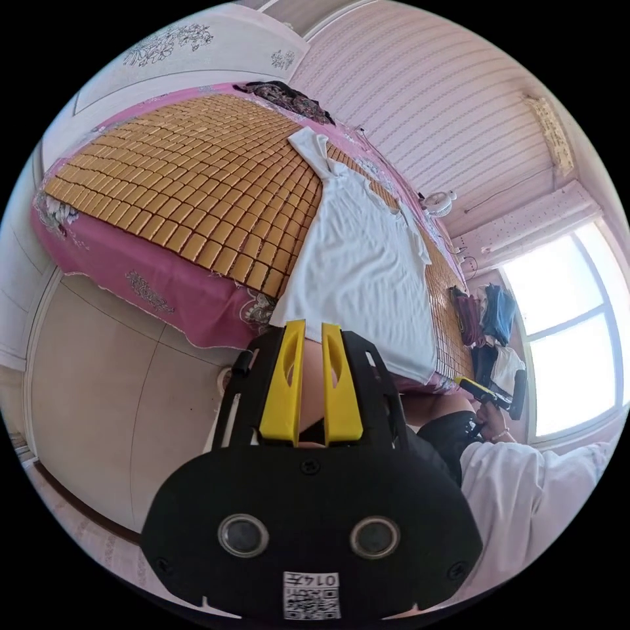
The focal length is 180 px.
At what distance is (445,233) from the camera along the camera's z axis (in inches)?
54.85

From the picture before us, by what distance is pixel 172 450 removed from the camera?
398 mm

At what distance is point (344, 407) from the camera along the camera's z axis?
0.07 m

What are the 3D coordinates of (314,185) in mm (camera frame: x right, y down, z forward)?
(-4, -320, 368)

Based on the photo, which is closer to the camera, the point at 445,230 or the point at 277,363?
the point at 277,363

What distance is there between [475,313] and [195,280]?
1.01 m

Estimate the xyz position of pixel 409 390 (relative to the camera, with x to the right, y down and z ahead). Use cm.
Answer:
(33.1, 24.5, 57.8)

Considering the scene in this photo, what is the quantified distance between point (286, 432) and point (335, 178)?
56.8cm

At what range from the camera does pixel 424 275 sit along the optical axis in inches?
22.50

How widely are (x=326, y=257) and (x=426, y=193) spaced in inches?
82.56

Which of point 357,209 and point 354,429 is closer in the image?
point 354,429

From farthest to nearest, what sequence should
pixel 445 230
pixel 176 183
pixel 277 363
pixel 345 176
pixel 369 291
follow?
pixel 445 230 → pixel 345 176 → pixel 369 291 → pixel 176 183 → pixel 277 363

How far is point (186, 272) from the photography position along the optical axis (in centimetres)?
19.4

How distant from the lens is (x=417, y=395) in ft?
2.04

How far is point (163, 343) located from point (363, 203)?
791 millimetres

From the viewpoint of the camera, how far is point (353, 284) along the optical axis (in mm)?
327

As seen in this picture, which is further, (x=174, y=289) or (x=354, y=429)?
(x=174, y=289)

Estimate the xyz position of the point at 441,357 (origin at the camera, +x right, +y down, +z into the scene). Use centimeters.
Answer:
(38.8, 11.5, 49.0)

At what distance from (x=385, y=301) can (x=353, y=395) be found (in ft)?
1.10

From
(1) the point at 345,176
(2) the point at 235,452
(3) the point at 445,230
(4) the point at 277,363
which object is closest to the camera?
(2) the point at 235,452

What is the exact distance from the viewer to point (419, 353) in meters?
0.40

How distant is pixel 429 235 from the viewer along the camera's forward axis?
0.90m

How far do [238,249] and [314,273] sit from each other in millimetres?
118
